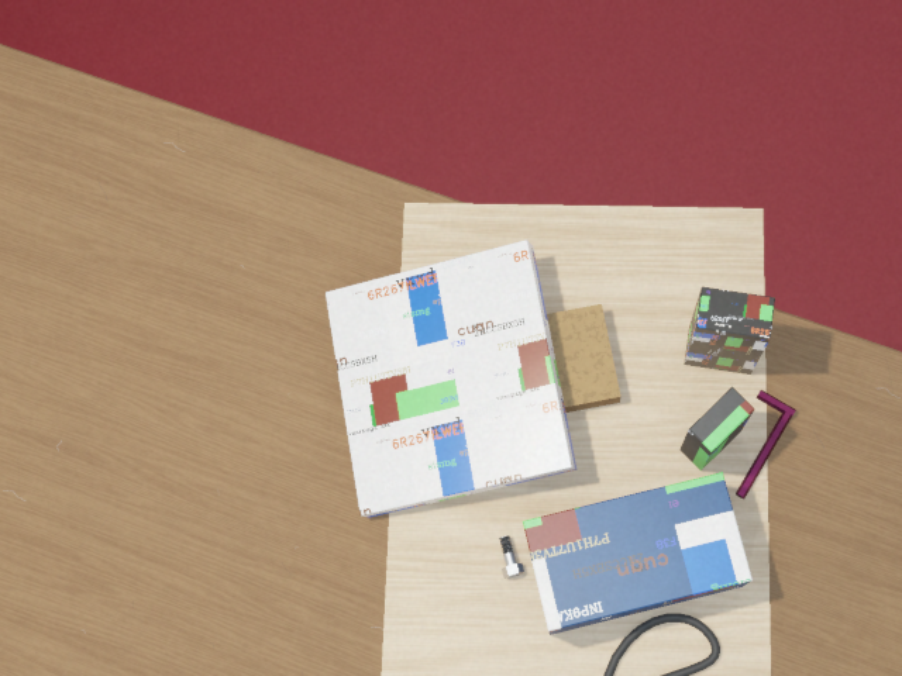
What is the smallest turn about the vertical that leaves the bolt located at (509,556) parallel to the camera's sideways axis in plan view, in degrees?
76 deg.

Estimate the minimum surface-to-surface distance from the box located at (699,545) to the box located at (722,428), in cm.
1.1cm.

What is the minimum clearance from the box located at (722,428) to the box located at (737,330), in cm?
2.8cm.

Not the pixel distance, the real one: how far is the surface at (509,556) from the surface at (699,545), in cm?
13.2cm.

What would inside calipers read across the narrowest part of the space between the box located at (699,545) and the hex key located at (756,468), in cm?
1.2cm.

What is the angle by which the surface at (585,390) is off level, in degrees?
0 deg.

